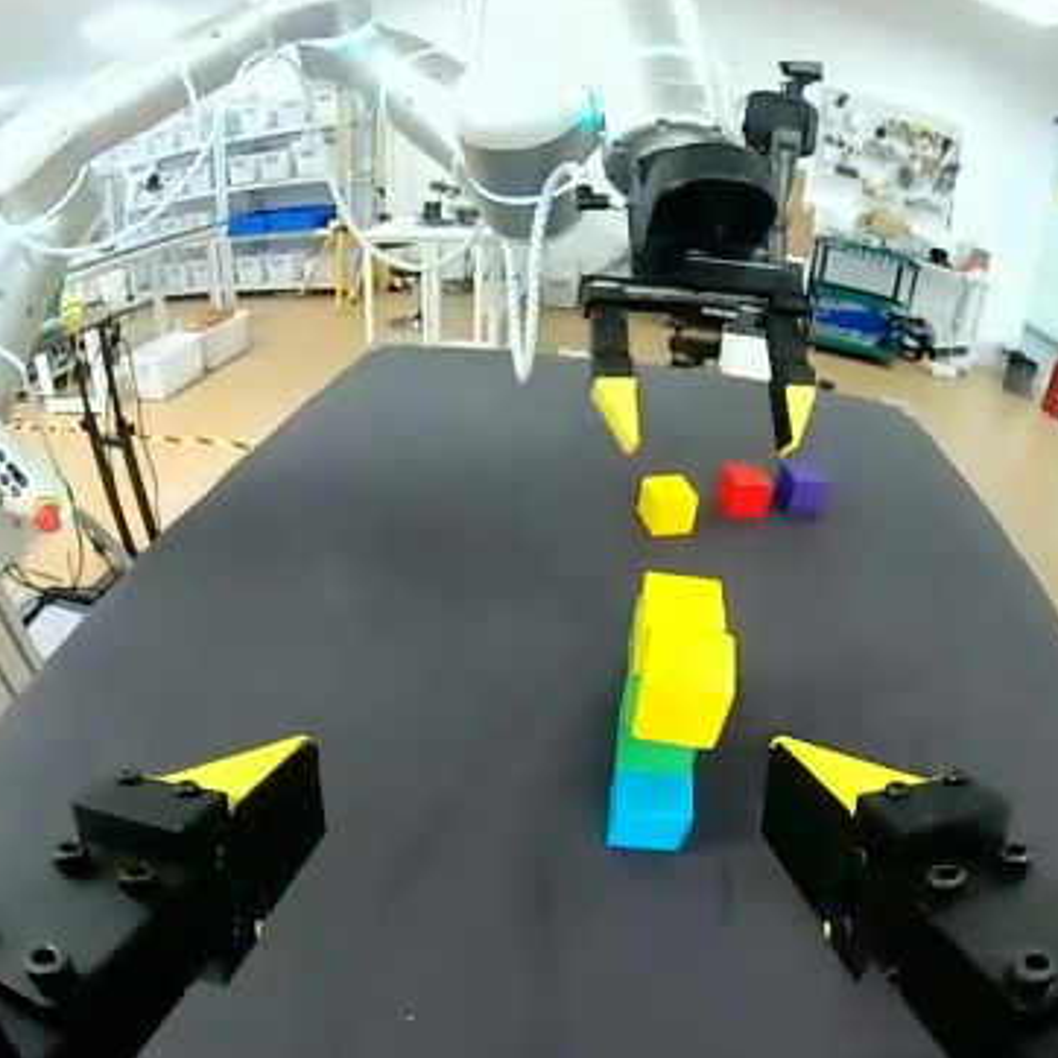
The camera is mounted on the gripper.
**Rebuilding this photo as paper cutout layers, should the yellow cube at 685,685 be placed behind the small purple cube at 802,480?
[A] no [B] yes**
[A] no

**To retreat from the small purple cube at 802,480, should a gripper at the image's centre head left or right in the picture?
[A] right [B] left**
[B] left

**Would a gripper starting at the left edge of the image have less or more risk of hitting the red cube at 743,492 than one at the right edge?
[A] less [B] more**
[A] less

